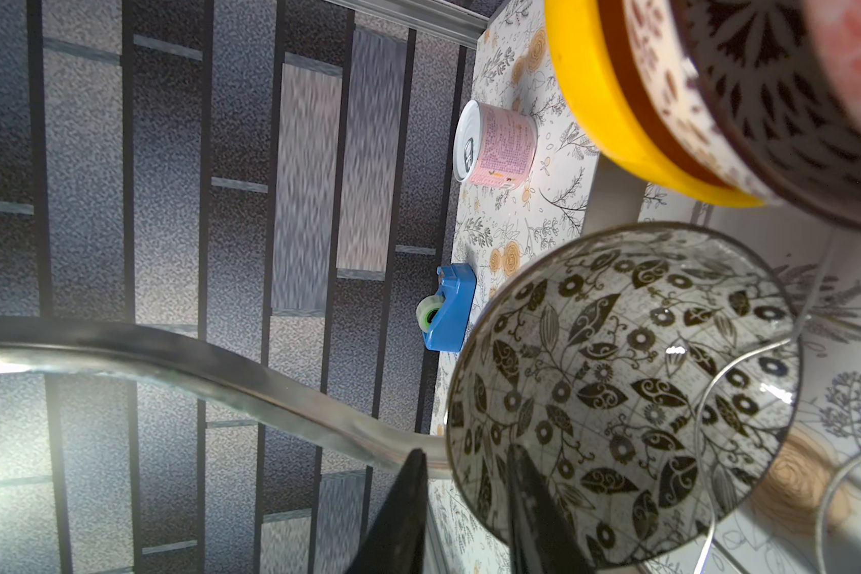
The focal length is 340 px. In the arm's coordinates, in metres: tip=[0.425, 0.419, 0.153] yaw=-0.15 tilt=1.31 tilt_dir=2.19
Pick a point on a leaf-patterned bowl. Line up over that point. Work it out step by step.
Leaf-patterned bowl: pixel (631, 387)
Where the gripper would land: (719, 447)
Error right in the image ~ -0.025 m
Error up in the image ~ 0.020 m
Image right, in the arm's axes = (cos(yaw), sin(yaw)) = (cos(-0.15), sin(-0.15)) = (0.989, -0.149)
Image up, in the arm's axes = (-sin(yaw), cos(yaw)) = (0.149, 0.989)
Move = error right * image right + error up * image up = -0.025 * (0.989, -0.149) + 0.020 * (0.149, 0.989) = (-0.022, 0.024) m
Target = tip + move = (0.425, 0.419) + (-0.022, 0.024) = (0.403, 0.443) m
Length of the move = sqrt((-0.022)**2 + 0.024**2) = 0.033 m
Already lined up (within 0.02 m)? 0.033 >= 0.02, so no
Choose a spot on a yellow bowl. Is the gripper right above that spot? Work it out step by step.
Yellow bowl: pixel (593, 68)
Where the gripper would land: (719, 447)
Error right in the image ~ 0.051 m (measured in the arm's xy plane; from this camera angle, the point appears left of the landing spot)
Error up in the image ~ 0.086 m
Image right, in the arm's axes = (cos(yaw), sin(yaw)) = (cos(-0.15), sin(-0.15)) = (0.989, -0.149)
Image up, in the arm's axes = (-sin(yaw), cos(yaw)) = (0.149, 0.989)
Move = error right * image right + error up * image up = 0.051 * (0.989, -0.149) + 0.086 * (0.149, 0.989) = (0.063, 0.077) m
Target = tip + move = (0.425, 0.419) + (0.063, 0.077) = (0.488, 0.496) m
Length of the move = sqrt(0.063**2 + 0.077**2) = 0.099 m
Lined up (within 0.02 m)? 0.099 >= 0.02, so no
